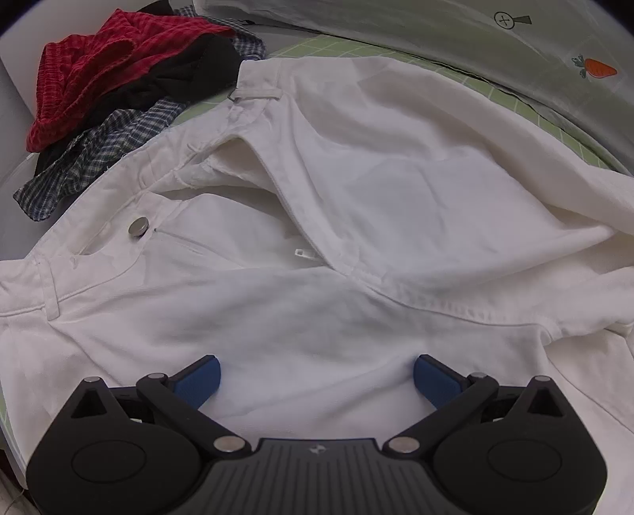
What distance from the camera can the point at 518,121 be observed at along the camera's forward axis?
152mm

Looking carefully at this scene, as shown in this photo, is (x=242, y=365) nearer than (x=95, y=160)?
Yes

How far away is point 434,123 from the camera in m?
0.197

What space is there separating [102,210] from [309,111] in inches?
7.21

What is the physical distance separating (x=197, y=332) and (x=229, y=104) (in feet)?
0.658

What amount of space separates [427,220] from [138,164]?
216mm

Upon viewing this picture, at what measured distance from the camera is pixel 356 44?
1.091ft

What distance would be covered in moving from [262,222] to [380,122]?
122 mm

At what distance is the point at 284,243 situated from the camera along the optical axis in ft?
0.515

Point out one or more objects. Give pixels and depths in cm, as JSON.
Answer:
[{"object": "metal button", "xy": [139, 227], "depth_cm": 17.6}, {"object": "green grid mat", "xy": [317, 45], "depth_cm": 33.3}]

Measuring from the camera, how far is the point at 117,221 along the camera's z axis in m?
0.189

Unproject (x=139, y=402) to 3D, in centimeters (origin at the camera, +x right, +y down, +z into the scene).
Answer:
(-5.5, 3.9, 7.6)

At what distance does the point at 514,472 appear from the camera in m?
0.041

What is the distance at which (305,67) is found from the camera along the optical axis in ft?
0.745

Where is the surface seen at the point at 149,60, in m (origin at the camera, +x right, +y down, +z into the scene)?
(-0.206, -0.268, 0.250)

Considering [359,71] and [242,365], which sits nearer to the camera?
[242,365]

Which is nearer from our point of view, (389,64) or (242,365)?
(242,365)

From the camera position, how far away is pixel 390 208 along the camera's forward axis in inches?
6.48
